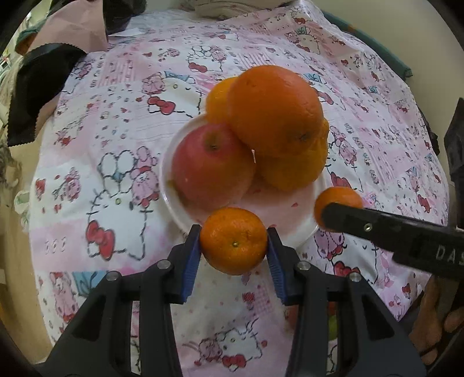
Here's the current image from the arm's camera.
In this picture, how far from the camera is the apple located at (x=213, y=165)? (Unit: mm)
approx. 142 millimeters
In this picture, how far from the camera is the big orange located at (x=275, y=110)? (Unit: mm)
approx. 97 millimeters
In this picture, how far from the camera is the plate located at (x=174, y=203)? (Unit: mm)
approx. 163 millimeters
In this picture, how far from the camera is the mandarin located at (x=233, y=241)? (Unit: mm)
approx. 97 millimeters
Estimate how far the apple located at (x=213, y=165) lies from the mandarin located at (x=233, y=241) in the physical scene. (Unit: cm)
approx. 6.7 centimeters
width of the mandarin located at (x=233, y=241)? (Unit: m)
approx. 0.041 meters
